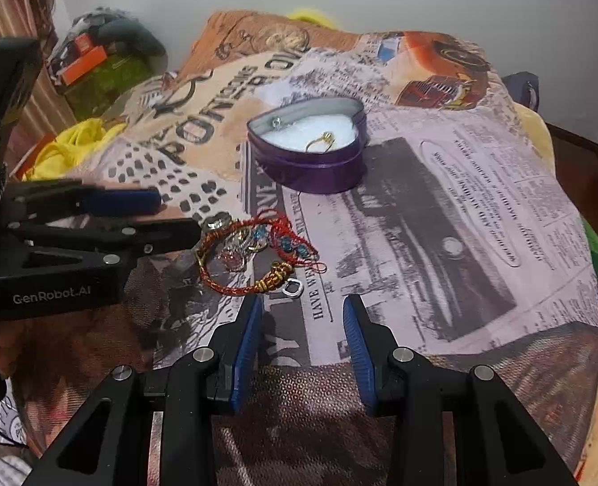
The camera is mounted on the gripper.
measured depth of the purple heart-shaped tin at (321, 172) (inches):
6.9
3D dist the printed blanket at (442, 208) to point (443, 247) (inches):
1.3
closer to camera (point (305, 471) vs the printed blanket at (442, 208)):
point (305, 471)
